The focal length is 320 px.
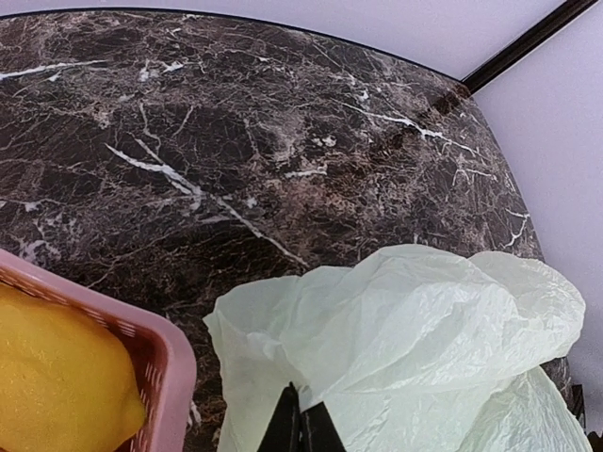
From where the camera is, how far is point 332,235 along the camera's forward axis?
0.26 meters

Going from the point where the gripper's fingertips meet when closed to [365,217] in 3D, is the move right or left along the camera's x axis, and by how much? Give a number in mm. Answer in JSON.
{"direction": "right", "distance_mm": 61}

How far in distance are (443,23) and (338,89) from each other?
11.09 inches

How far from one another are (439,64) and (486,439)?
0.61 m

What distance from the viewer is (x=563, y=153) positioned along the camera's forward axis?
0.47 metres

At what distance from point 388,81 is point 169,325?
0.41 meters

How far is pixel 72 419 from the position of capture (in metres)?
0.08

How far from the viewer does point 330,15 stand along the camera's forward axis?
371mm

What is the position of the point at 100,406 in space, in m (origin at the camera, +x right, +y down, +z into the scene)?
(-0.068, 0.063, 0.087)

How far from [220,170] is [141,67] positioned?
119 millimetres

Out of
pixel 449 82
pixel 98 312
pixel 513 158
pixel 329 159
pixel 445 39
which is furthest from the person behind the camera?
pixel 513 158

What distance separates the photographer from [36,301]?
0.09m

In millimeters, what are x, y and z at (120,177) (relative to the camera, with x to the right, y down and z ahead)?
(-116, -33, 194)

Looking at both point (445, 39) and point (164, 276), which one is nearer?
point (164, 276)

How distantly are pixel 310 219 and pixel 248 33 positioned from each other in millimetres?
218

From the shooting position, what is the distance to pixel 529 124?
0.53 m

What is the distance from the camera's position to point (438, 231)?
33.0cm

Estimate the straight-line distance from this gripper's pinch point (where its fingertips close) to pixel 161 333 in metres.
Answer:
0.05

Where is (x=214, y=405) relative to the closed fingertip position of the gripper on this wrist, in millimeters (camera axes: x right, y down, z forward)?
(-51, 54, 80)

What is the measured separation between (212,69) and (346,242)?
0.19 meters

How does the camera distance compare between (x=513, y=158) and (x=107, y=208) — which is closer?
(x=107, y=208)

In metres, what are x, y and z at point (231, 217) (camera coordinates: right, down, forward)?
(-0.043, -0.007, 0.223)

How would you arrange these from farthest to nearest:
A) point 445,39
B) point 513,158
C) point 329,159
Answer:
point 513,158 → point 445,39 → point 329,159

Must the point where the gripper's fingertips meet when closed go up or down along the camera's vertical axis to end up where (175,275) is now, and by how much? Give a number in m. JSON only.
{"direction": "up", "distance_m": 0.024}

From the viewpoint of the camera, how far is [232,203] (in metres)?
0.23

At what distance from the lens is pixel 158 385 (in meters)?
0.10

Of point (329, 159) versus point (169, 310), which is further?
point (329, 159)
